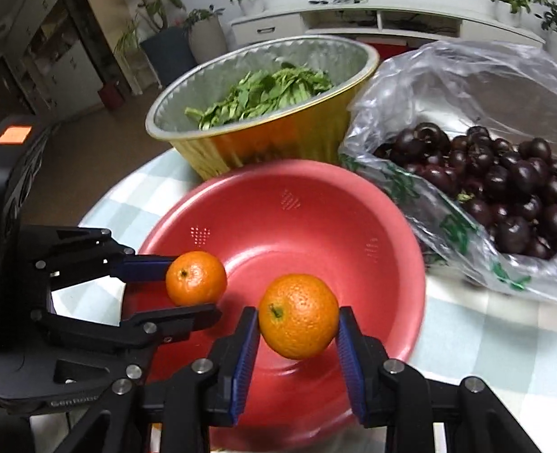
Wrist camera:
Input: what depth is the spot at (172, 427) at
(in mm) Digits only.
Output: 49
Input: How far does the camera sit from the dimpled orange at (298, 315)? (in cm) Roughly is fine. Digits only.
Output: 10
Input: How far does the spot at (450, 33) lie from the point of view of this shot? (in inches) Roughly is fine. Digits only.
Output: 45
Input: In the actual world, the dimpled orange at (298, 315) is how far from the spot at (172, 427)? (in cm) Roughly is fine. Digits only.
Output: 6
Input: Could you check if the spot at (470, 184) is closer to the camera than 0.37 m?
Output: Yes.
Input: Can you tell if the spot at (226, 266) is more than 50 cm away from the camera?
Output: No.
